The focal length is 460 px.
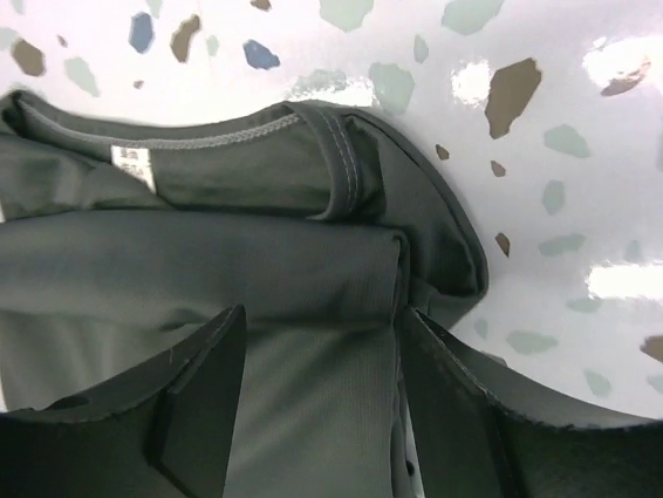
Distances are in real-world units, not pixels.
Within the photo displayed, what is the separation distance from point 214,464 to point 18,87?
0.722 feet

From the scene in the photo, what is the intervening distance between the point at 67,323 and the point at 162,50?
139 mm

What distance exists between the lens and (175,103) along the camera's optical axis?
0.20 meters

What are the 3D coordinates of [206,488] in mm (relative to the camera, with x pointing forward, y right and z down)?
(97, -27, 52)

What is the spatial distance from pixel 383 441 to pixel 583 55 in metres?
0.14

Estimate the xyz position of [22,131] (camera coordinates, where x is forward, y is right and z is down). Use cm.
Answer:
(22.4, -15.2, -5.8)

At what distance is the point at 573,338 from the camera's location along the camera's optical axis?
0.542ft

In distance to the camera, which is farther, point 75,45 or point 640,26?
point 75,45

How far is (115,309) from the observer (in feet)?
0.60

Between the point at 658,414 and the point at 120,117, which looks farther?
the point at 120,117

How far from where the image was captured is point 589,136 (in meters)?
0.14

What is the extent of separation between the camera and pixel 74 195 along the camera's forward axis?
0.21 metres

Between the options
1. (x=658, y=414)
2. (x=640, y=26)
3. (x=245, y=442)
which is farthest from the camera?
(x=245, y=442)

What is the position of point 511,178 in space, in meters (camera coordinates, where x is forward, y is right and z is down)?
(0.157, 0.061, -0.024)

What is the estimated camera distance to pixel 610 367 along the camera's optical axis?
163 millimetres

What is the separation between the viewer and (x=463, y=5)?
0.480ft

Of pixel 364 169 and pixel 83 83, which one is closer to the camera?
pixel 364 169

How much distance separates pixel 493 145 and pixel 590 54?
0.04m

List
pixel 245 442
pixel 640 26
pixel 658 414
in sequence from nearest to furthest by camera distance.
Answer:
pixel 640 26
pixel 658 414
pixel 245 442

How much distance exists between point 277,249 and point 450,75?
82mm

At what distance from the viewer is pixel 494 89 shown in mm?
150

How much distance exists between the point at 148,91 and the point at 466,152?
0.448 feet

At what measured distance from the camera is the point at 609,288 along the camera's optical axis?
156 mm
